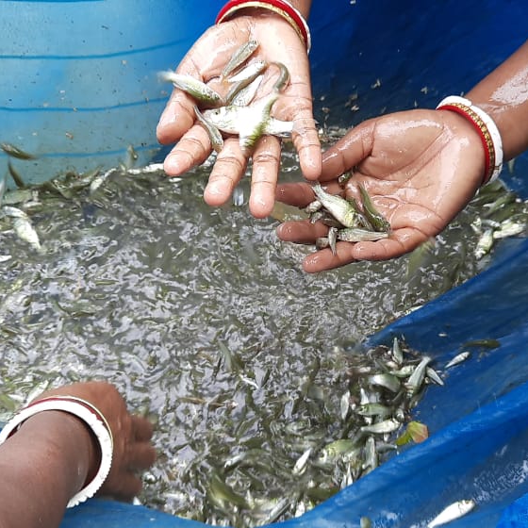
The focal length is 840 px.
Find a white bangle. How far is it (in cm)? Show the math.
Position in the image: (83, 415)
Opposite edges: (33, 402), (110, 470)
Size in the image = √((110 - 33)² + (470 - 402)²) = 103 px
True size ≈ 6.6 cm
Distance from the camera = focal length · true size / size in the image = 840 · 6.6 / 103 = 53.8 cm
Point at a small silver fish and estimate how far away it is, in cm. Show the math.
Position in the image: (249, 121)
Opposite edges: (204, 115), (290, 122)
Size in the image = √((290 - 204)² + (122 - 115)²) = 86 px
True size ≈ 5.5 cm
Distance from the camera = focal length · true size / size in the image = 840 · 5.5 / 86 = 53.7 cm
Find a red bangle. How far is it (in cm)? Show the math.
Position in the image: (481, 134)
Opposite edges: (457, 104), (493, 176)
Size in the image = √((493 - 457)² + (176 - 104)²) = 80 px
True size ≈ 5.7 cm
Distance from the camera = focal length · true size / size in the image = 840 · 5.7 / 80 = 59.9 cm
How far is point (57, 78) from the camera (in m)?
0.764
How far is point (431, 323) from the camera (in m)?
0.645
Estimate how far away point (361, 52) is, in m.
0.783
